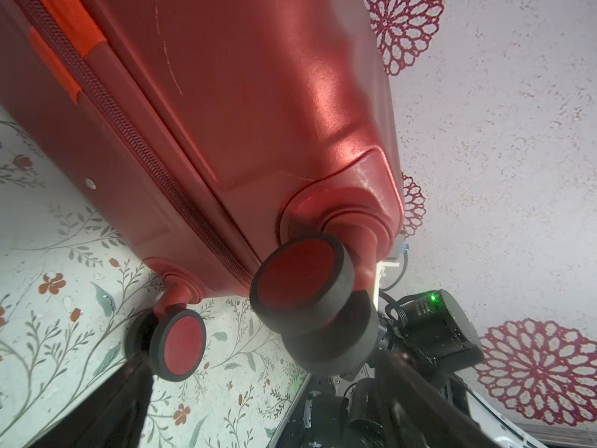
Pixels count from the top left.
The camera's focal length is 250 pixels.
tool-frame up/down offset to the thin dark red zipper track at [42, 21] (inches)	5 up
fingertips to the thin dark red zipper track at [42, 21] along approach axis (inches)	4
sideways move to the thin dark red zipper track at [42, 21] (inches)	4 to the left
